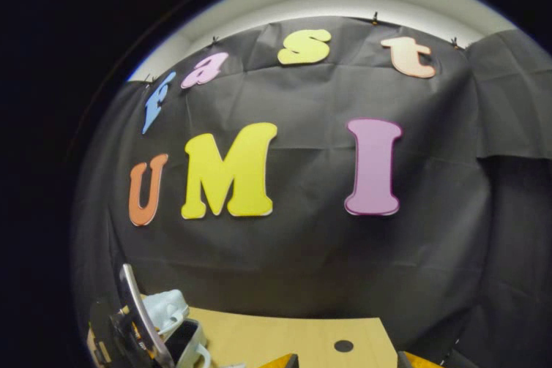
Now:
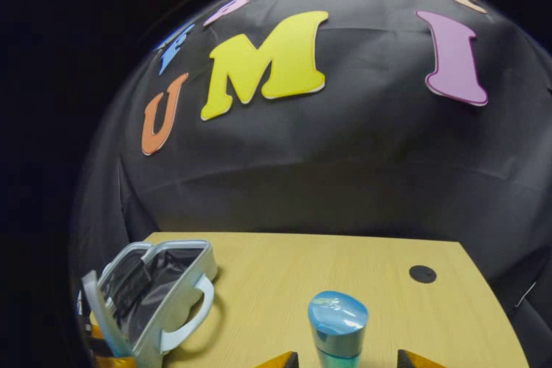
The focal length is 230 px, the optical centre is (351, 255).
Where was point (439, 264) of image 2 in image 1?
[357, 338]
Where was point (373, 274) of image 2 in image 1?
[311, 347]
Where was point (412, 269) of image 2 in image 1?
[337, 343]
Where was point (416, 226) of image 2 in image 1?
[344, 309]
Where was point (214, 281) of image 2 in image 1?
[207, 348]
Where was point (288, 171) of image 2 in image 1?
[250, 272]
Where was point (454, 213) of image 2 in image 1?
[373, 298]
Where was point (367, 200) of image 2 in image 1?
[306, 293]
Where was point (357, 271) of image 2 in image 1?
[300, 346]
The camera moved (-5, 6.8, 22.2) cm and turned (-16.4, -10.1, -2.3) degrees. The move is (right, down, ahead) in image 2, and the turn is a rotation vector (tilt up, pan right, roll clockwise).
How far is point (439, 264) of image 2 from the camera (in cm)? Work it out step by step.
Same point in image 1: (357, 338)
Lens distortion: too large to triangulate
Depth ≈ 46.9 cm
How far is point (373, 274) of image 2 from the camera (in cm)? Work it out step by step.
Same point in image 1: (311, 347)
Lens distortion: too large to triangulate
Depth ≈ 43.1 cm
